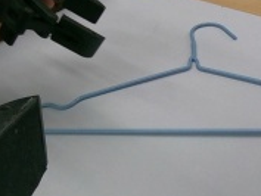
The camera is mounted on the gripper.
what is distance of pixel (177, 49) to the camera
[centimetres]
39.9 centimetres
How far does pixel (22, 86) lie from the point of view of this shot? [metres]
0.389 metres
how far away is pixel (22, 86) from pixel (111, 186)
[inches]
7.3 inches
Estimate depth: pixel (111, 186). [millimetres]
266 millimetres
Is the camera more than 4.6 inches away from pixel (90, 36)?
yes
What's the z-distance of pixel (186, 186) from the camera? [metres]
0.254 metres
